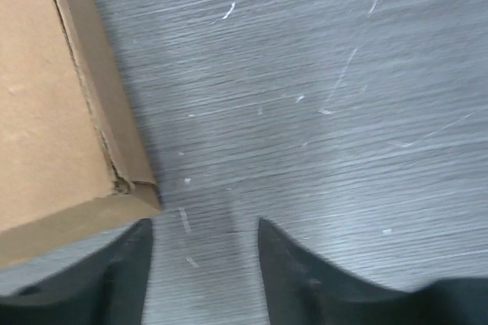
Q: How far back from the lens is the paper box @ (13,103)?
[A] 6 inches
[B] 13 inches
[C] 53 inches
[D] 26 inches
A: [A]
Q: Tell me whether the paper box @ (13,103) is left or right of the end effector.
[A] left
[B] right
A: [A]
